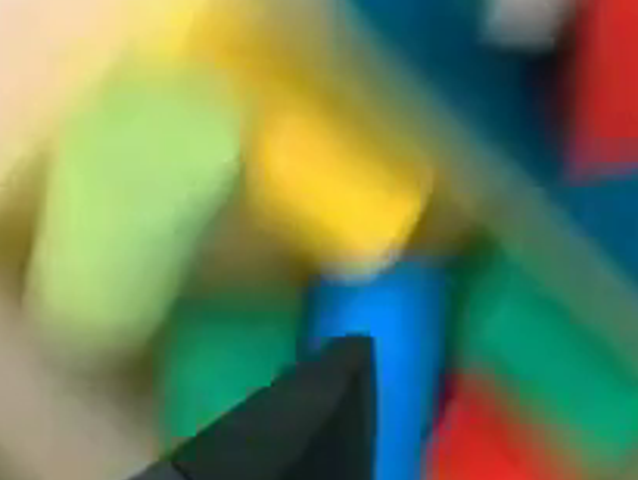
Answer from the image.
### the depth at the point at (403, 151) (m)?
0.210

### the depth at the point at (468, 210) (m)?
0.237

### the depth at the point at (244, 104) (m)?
0.192

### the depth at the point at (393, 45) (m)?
0.215

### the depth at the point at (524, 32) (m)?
0.219

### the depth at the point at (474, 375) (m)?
0.234

